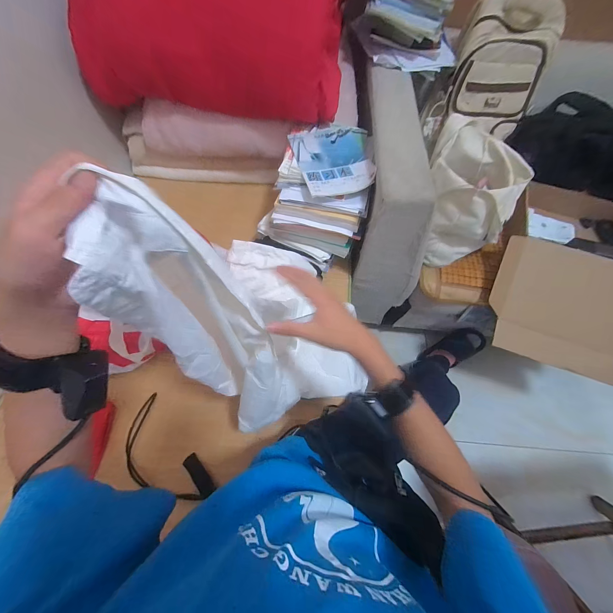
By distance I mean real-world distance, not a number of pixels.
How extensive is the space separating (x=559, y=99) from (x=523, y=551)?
1.460 m

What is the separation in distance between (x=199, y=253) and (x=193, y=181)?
76.2 cm

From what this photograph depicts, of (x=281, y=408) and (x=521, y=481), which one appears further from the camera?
(x=521, y=481)

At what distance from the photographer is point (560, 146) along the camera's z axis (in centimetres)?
78.1

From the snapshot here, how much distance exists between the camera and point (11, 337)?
0.683 feet

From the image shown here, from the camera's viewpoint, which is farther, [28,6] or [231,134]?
[231,134]

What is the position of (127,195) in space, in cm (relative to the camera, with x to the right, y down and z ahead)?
(-12.9, -8.1, 19.1)

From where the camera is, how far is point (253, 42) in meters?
0.663

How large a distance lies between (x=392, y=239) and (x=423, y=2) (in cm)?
67.6

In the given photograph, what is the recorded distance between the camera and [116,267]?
0.667 feet

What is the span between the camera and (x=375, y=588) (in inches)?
8.80

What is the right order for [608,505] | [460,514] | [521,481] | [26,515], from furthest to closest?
[521,481] > [608,505] > [460,514] > [26,515]

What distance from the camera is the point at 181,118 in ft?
2.554

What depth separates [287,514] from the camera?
30.6 centimetres

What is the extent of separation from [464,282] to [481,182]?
0.917 ft

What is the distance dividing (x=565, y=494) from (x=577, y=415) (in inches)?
11.42

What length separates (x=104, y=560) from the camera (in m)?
0.210

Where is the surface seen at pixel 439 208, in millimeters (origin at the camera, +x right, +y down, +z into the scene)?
(350, -256, 693)

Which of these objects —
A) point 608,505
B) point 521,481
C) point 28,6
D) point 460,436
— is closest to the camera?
point 28,6

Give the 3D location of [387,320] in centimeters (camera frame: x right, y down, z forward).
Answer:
(30.7, 5.5, 100.0)

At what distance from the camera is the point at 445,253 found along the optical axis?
30.19 inches

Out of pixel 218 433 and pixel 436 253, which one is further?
pixel 436 253

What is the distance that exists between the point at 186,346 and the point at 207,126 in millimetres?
770
